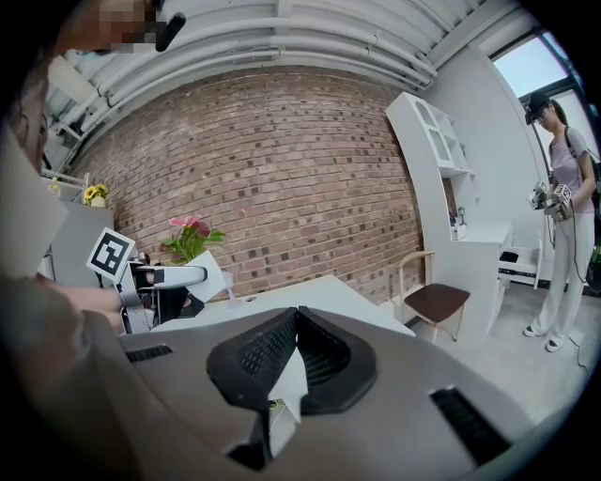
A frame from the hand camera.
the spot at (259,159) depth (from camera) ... 78.4 centimeters
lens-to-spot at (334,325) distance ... 7.6 centimeters
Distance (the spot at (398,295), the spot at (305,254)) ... 86.7 centimeters
